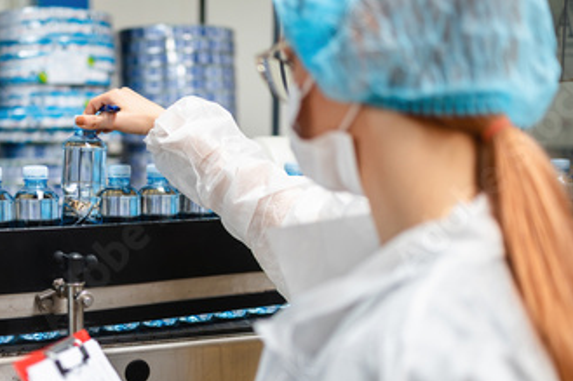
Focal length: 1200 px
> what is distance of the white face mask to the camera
The white face mask appears at a camera distance of 1.186 m.
